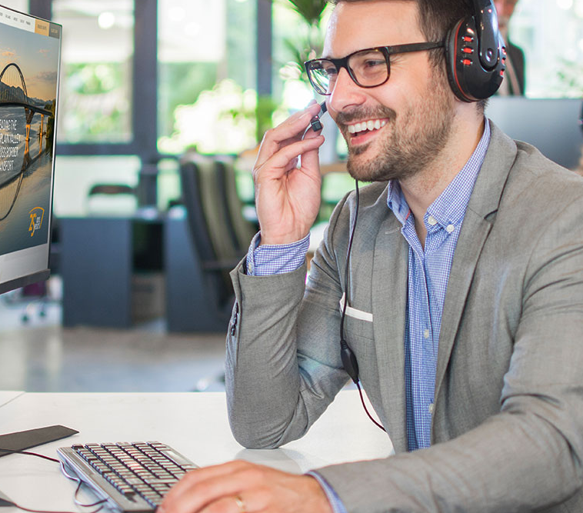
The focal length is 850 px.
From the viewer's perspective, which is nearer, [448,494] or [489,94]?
[448,494]

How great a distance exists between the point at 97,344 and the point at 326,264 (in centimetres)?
388

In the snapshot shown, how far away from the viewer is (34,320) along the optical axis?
5.86 meters

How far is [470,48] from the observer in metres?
1.18

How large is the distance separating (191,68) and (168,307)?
2.59 m

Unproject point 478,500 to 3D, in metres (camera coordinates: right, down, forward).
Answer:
(0.18, 0.24, 0.83)

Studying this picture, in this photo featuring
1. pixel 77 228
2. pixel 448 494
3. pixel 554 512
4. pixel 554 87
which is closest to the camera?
pixel 448 494

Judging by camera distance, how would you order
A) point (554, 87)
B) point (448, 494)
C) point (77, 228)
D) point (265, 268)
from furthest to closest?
point (554, 87) > point (77, 228) > point (265, 268) > point (448, 494)

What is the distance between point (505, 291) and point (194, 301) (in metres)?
4.50

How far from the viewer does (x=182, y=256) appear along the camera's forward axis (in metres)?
5.43

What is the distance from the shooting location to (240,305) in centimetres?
120

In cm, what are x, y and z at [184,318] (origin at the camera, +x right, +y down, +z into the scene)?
(-69, 39, 547)

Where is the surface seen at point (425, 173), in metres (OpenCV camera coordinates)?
(0.19, -0.12, 1.23)

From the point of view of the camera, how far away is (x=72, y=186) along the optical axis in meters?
7.37

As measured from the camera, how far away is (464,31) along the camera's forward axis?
46.7 inches

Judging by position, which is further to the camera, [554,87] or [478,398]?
[554,87]

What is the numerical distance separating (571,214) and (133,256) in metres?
5.06

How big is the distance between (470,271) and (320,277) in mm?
321

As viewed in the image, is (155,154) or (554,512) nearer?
(554,512)

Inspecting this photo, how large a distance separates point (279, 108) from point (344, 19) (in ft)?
18.8

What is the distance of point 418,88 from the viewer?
120 centimetres

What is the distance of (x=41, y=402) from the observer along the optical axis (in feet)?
4.46

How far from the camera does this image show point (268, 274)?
1.21m
